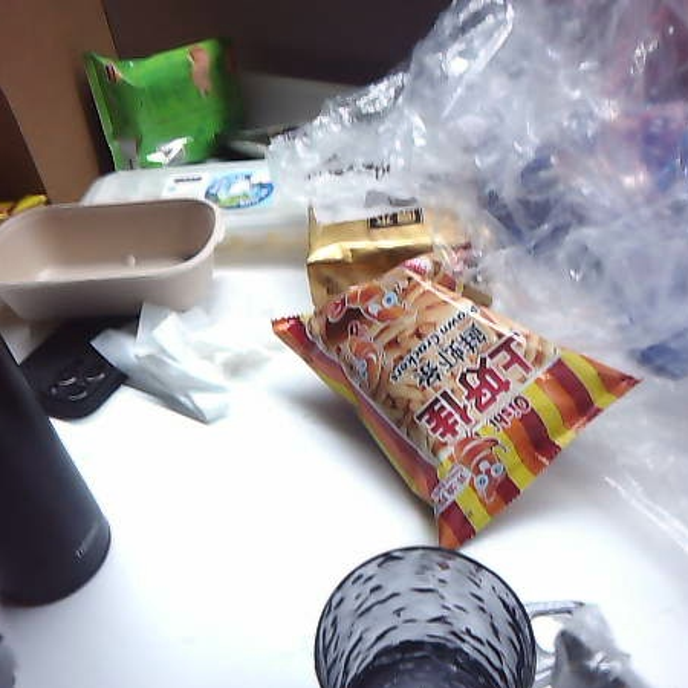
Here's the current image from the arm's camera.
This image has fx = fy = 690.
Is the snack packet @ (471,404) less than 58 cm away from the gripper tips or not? yes
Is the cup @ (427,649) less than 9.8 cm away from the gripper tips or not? no
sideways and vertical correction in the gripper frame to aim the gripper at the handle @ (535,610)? 7.5 cm to the right; 13.0 cm down
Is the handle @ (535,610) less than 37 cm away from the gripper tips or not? yes
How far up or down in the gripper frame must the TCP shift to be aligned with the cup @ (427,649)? 19.1 cm down
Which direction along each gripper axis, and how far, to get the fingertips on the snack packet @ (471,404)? 7.0 cm to the right; 13.4 cm down; 25.0 cm forward
